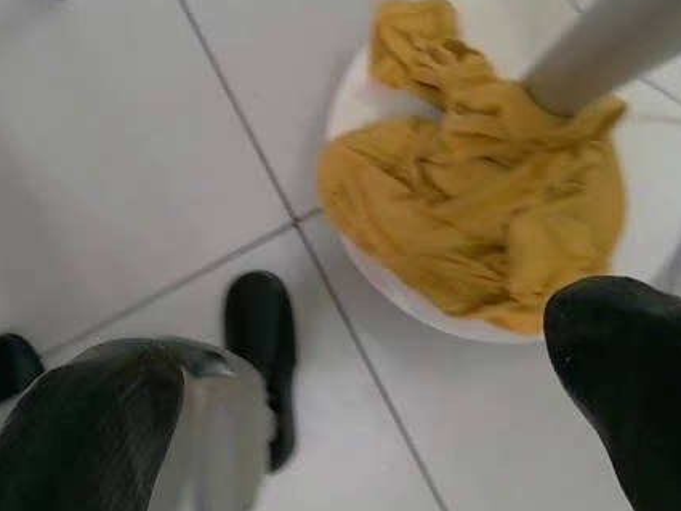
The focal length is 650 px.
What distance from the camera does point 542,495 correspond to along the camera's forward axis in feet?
2.131

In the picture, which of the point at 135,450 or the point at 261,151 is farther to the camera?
the point at 261,151

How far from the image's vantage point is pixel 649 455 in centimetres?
8.1

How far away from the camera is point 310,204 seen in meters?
0.611

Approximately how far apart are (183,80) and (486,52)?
0.905 ft

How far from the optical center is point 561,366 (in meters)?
0.104

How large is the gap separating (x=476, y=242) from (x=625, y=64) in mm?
207

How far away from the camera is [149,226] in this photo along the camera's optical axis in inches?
25.14

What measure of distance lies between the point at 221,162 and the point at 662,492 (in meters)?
0.589

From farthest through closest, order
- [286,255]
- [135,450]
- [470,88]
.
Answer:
1. [286,255]
2. [470,88]
3. [135,450]

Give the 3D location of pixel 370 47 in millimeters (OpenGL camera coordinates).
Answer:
(25, 179, -591)

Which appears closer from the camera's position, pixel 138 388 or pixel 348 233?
pixel 138 388

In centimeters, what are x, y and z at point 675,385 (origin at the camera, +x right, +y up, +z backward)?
(3.7, -1.4, -7.6)

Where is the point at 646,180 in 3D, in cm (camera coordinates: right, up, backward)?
(25.2, 6.2, -57.3)

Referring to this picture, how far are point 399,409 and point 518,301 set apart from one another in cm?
18.5

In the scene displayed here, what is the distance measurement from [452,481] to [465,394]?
0.088 m

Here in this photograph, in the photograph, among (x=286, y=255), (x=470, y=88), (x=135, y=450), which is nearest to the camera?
(x=135, y=450)

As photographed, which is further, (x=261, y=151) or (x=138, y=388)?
(x=261, y=151)

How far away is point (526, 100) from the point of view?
0.484 metres

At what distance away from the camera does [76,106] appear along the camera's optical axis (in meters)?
0.635

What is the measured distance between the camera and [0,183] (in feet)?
2.083

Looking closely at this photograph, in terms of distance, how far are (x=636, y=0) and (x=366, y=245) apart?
329 millimetres

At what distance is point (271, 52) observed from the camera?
604 millimetres
